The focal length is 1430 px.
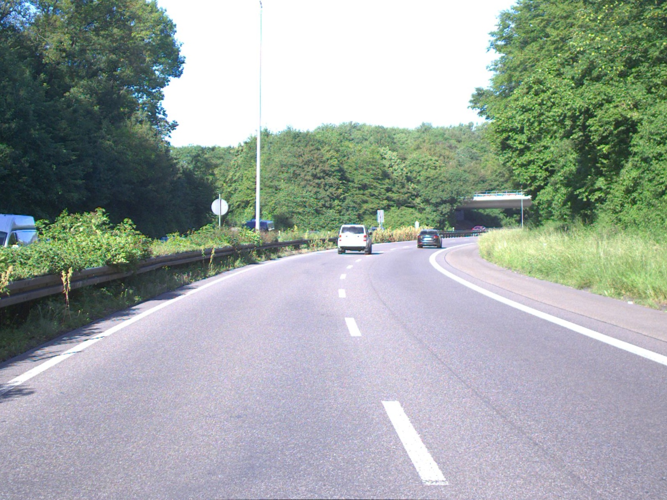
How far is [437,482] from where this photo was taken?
8819mm

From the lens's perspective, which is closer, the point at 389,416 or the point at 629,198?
the point at 389,416

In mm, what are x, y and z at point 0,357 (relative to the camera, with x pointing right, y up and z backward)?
(-3762, -1203, -16086)

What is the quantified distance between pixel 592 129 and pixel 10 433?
52506mm

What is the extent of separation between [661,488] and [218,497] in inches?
106

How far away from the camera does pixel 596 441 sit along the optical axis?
10.7m

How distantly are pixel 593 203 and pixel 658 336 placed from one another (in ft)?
151

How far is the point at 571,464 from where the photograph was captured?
966 centimetres

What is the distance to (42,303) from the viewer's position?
2139 cm

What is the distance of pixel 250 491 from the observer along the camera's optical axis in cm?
849

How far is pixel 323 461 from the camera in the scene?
9.47m

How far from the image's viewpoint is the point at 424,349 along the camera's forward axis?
1862 centimetres

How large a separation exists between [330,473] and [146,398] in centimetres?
411

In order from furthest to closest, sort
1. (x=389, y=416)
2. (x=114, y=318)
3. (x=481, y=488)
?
(x=114, y=318), (x=389, y=416), (x=481, y=488)

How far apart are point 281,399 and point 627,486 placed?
4786 mm

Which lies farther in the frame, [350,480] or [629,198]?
[629,198]

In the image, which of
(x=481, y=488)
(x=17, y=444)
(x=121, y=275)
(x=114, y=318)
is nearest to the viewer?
(x=481, y=488)

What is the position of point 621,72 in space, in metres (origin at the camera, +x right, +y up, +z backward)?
(11.15, 6.83, -55.43)

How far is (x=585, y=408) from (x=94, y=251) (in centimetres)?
1625

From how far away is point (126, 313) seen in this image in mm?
24940

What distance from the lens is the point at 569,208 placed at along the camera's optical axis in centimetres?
7508

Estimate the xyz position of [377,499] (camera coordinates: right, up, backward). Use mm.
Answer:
(250, -1417, -8155)

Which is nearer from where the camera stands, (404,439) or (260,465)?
(260,465)
